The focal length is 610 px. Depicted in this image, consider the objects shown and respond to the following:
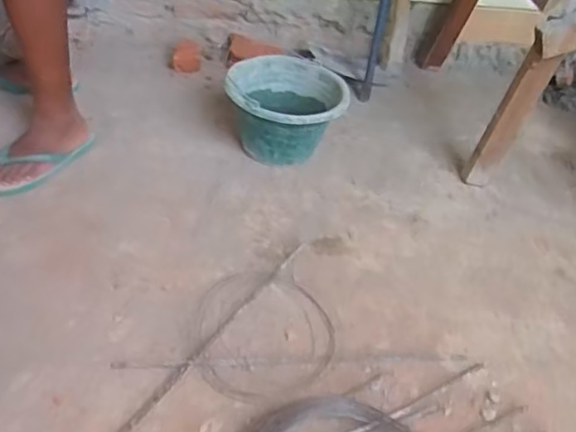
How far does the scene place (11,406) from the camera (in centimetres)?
82.7

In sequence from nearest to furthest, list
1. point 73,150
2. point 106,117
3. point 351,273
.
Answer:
point 351,273
point 73,150
point 106,117

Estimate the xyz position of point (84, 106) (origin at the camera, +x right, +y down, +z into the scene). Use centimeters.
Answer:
(-46.8, -25.2, 138.0)

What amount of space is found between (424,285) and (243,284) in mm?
327

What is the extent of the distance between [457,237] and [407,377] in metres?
0.369

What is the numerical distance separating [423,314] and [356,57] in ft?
3.004

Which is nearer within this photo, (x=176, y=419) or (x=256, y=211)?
(x=176, y=419)

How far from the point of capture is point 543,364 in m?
0.991

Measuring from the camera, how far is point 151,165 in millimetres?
1250

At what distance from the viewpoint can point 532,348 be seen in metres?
1.016

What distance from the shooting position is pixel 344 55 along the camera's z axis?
1684 mm

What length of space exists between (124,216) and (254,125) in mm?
328

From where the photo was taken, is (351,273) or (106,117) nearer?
(351,273)

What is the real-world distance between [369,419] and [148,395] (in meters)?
0.317

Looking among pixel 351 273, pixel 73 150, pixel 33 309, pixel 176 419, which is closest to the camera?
pixel 176 419

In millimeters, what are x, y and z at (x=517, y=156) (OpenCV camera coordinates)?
(542, -140, 1451)

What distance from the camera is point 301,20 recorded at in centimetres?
166.1

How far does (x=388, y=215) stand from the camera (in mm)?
1235

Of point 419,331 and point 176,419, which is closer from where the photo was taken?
point 176,419

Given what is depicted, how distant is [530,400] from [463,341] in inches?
5.23

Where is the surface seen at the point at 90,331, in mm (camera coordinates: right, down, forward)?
(-308, 181, 943)

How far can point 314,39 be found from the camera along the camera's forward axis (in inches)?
66.80

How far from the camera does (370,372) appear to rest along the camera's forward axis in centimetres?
94.2
